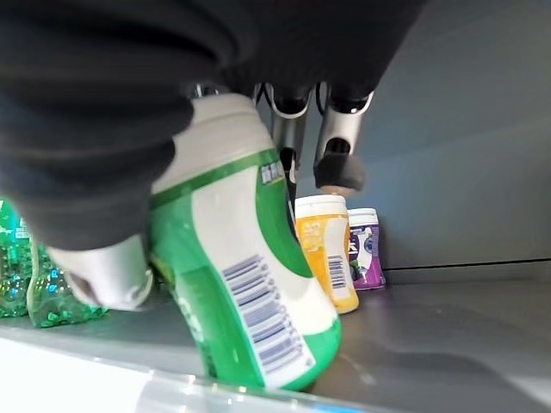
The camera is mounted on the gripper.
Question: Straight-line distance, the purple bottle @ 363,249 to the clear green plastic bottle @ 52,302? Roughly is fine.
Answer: 0.32 m.

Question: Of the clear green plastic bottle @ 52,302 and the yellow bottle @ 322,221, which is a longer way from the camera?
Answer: The clear green plastic bottle.

